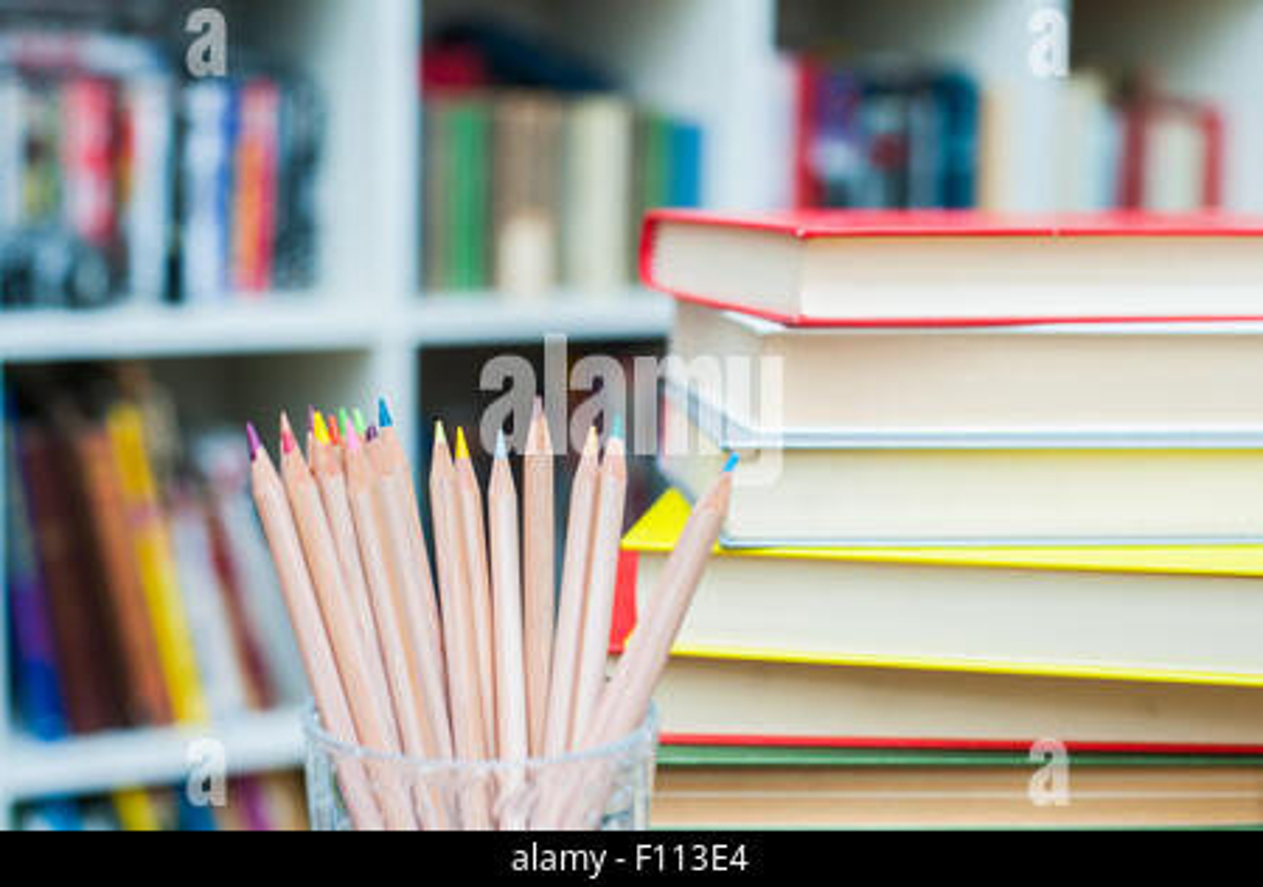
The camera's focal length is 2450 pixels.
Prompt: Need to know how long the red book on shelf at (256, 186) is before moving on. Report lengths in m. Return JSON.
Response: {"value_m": 0.17}

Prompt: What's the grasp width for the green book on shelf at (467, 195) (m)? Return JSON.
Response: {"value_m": 0.04}

